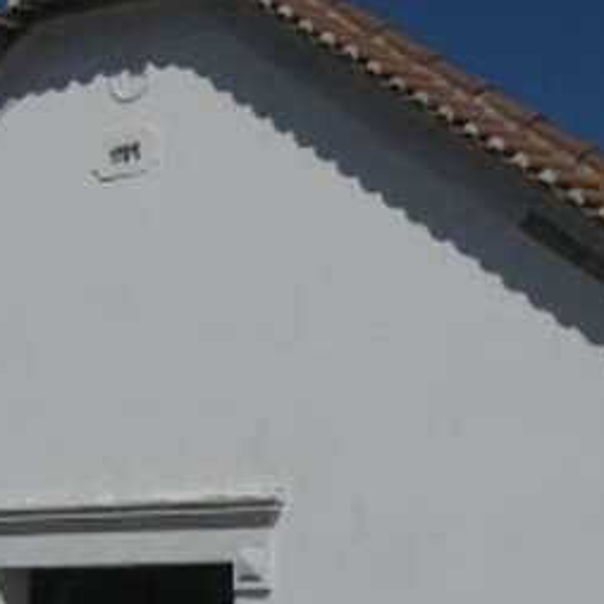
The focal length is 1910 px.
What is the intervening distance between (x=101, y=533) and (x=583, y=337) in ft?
9.19

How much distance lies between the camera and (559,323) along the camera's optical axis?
837cm

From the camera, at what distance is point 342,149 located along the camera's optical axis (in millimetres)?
9201

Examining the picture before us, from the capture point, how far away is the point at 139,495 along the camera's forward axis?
31.4ft

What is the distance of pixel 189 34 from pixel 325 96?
39.1 inches

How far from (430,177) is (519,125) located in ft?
1.59

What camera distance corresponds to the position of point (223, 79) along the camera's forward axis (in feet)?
31.9

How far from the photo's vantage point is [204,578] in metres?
9.56

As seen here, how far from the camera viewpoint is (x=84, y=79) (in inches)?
406

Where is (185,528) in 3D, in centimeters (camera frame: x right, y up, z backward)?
(-57, -110, -934)

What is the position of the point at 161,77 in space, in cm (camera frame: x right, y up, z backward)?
(-72, 115, -998)

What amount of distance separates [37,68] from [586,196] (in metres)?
3.69

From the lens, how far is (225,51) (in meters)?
9.73

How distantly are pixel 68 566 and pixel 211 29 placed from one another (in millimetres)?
2816

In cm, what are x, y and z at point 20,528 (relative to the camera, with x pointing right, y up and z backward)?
(-145, -117, -996)

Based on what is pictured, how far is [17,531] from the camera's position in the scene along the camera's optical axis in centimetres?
997

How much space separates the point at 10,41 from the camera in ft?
34.6
